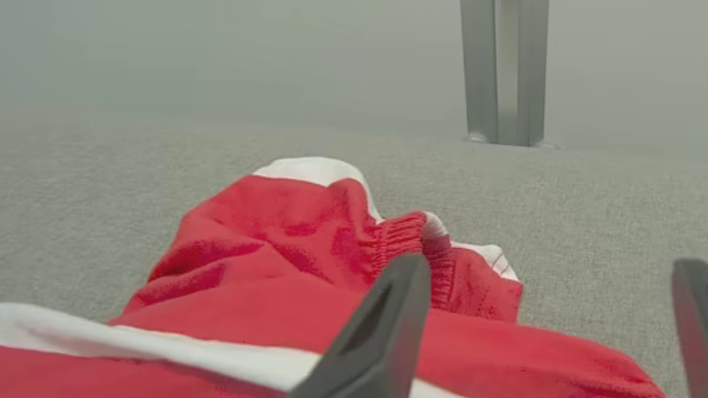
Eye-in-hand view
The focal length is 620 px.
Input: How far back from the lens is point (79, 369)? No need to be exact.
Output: Maybe 20 centimeters.
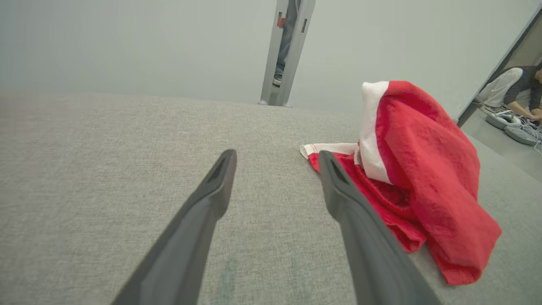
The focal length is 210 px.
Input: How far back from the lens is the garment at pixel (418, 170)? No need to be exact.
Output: Maybe 18 centimeters.
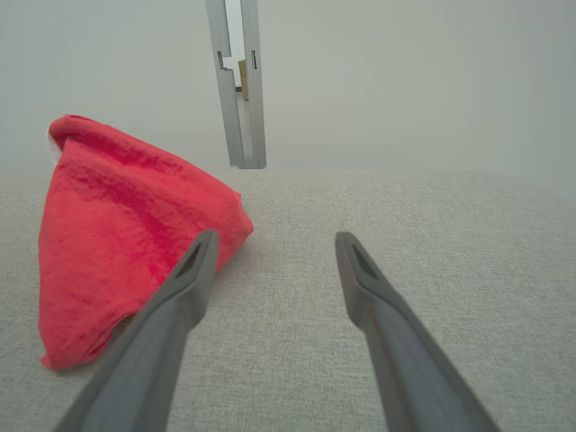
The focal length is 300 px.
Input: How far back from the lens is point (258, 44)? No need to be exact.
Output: Maybe 60 centimeters.
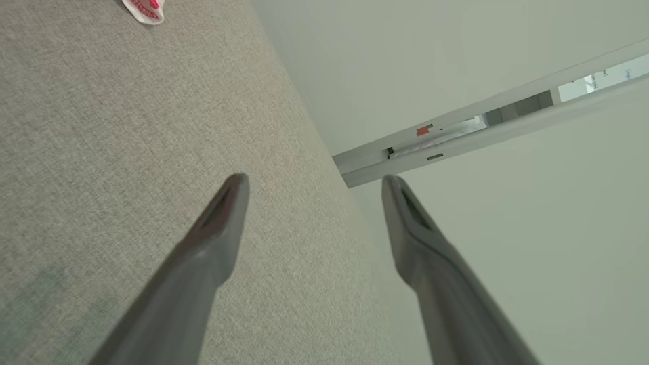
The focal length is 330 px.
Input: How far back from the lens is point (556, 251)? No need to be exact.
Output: Maybe 86 centimeters.
